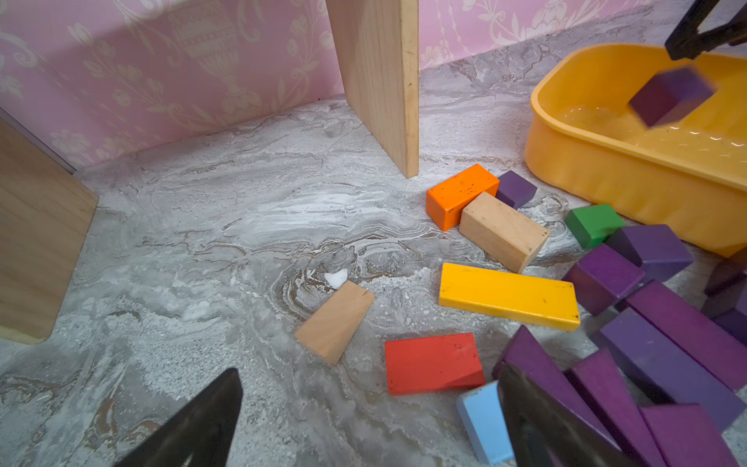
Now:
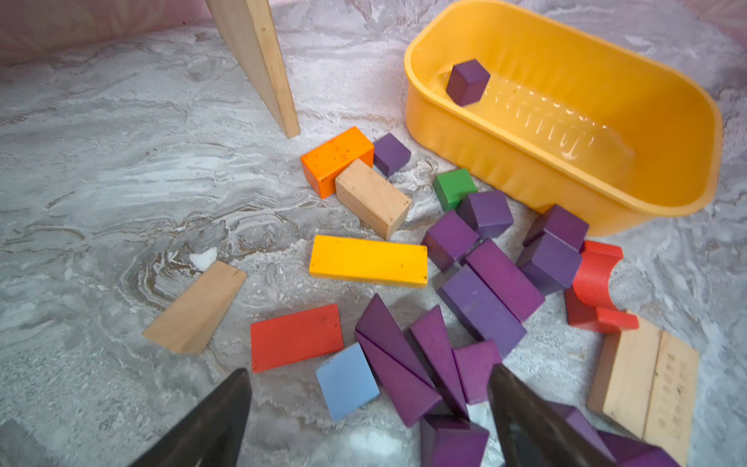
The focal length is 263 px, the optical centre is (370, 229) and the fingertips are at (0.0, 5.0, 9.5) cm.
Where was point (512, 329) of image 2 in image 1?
[720, 397]
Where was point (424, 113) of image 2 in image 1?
[555, 148]
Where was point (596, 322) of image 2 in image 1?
out of view
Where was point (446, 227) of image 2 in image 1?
[600, 261]
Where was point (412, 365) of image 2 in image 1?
[585, 416]
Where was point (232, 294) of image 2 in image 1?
[363, 312]
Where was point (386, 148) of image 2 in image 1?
[509, 184]
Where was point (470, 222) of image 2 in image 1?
[631, 258]
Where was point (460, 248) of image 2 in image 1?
[623, 285]
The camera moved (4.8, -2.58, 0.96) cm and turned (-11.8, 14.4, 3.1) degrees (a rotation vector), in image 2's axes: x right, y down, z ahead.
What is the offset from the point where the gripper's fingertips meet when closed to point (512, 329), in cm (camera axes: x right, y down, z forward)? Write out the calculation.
In image 1: (720, 397)
Lens distortion: small
Corrected for the turn = (720, 397) rotated by (11.8, -14.4, -3.1) degrees = (567, 290)
Shift in x = 567 - 512 = 55 px
Pixels from centre = 567 - 370 = 197 px
Depth = (focal length · move right - pixels from centre · move ahead) / shift = (263 · 4.8 - 197 · 0.96) / 55 = (1262.4 - 189.12) / 55 = 1073.28 / 55 = 19.5 cm
Right of the camera ≈ 10.6 cm
Down from the camera ≈ 7.0 cm
From the fingertips = (right, down, depth) - fingertips = (10.6, 7.0, 19.5) - (0.0, 5.0, 9.5) = (10.6, 2.0, 10.0) cm
Between the fingers? no
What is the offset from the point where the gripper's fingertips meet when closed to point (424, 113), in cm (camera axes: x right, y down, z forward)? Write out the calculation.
In image 1: (555, 148)
Lens distortion: small
Corrected for the turn = (555, 148) rotated by (11.8, -14.4, -3.1) degrees = (475, 91)
Shift in x = 475 - 424 = 51 px
Pixels from centre = 475 - 370 = 105 px
Depth = (focal length · move right - pixels from centre · move ahead) / shift = (263 · 4.8 - 105 · 0.96) / 51 = (1262.4 - 100.8) / 51 = 1161.6 / 51 = 22.8 cm
Right of the camera ≈ 4.6 cm
Down from the camera ≈ -9.4 cm
From the fingertips = (right, down, depth) - fingertips = (4.6, -9.4, 22.8) - (0.0, 5.0, 9.5) = (4.6, -14.4, 13.3) cm
Between the fingers? no
